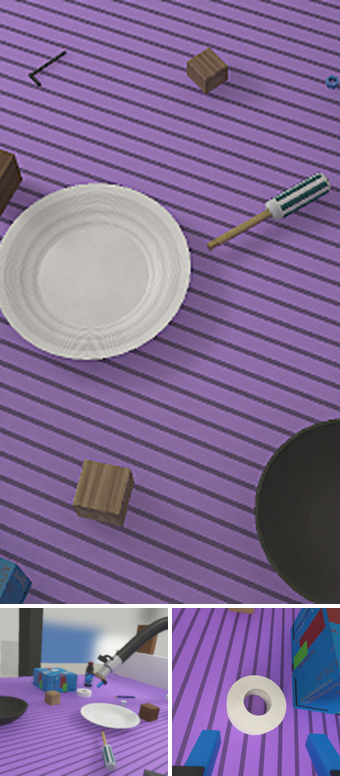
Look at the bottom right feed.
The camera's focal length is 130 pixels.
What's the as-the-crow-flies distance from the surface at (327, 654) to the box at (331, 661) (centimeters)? 1.1
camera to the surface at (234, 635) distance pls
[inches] 8.1
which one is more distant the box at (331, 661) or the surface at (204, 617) surface at (204, 617)
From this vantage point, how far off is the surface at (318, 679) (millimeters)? 131
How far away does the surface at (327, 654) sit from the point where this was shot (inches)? 4.9
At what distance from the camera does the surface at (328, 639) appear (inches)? 5.0
